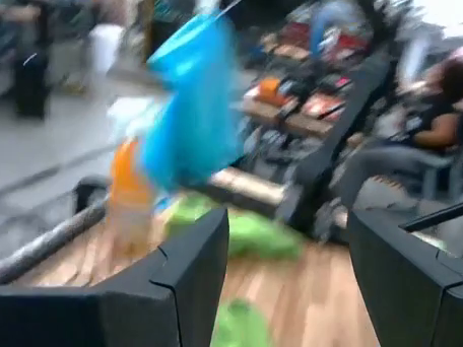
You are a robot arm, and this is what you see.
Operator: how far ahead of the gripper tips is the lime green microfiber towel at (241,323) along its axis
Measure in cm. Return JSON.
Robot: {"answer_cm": 27.3}
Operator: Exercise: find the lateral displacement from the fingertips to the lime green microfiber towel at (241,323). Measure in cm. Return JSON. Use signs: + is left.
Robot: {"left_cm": 4.1}
